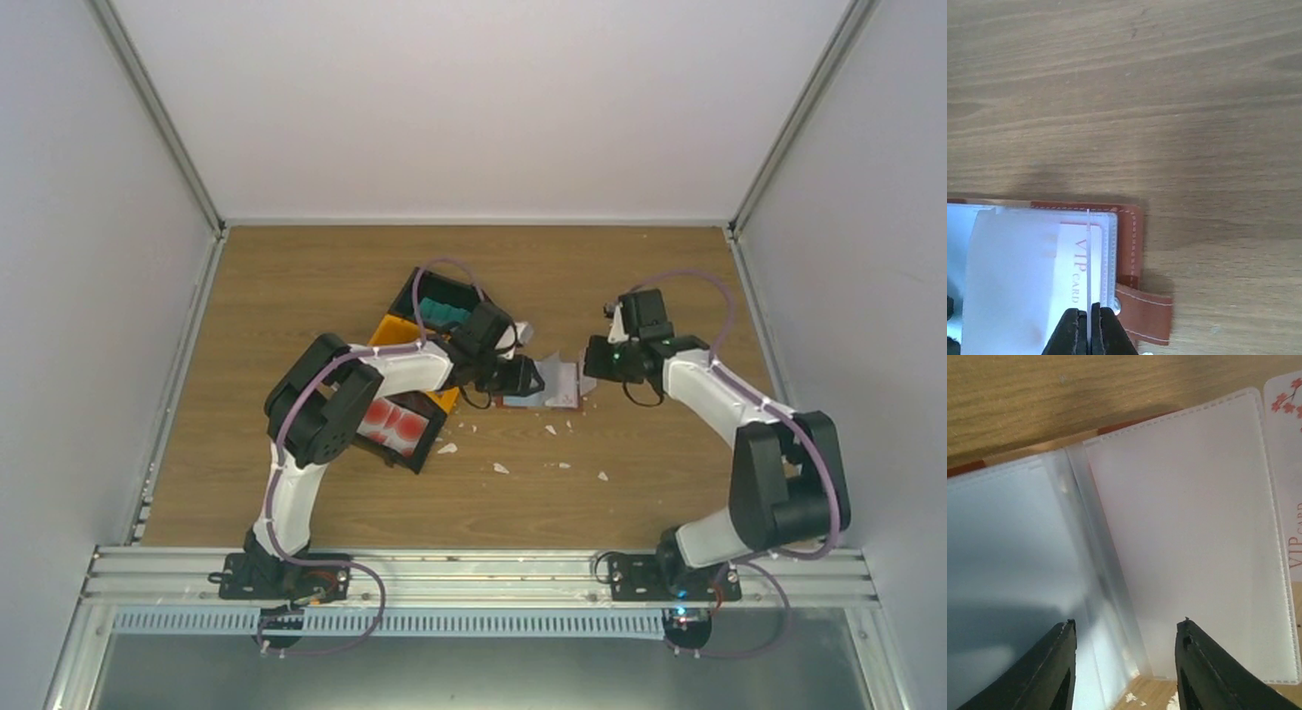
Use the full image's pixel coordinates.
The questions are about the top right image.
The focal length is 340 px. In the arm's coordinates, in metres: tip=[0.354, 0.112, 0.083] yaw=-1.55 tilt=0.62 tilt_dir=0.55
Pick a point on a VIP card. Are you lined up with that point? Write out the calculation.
VIP card: pixel (1079, 258)
Where the gripper would land if lowered straight down: (1139, 288)
Gap right in the image ≈ -0.020 m
Gap up in the image ≈ 0.015 m
Image right, in the arm's axes = (cos(yaw), sin(yaw)) = (cos(-1.55), sin(-1.55)) = (0.021, -1.000)
Image up, in the arm's axes = (-sin(yaw), cos(yaw)) = (1.000, 0.021)
Move = gap right * image right + gap up * image up = -0.020 * (0.021, -1.000) + 0.015 * (1.000, 0.021) = (0.015, 0.020) m
Target = tip + move = (0.354, 0.112) + (0.015, 0.020) = (0.369, 0.132) m
Distance to move = sqrt(0.015^2 + 0.020^2) = 0.025 m
Lined up (within 0.02 m)? 0.025 >= 0.02, so no
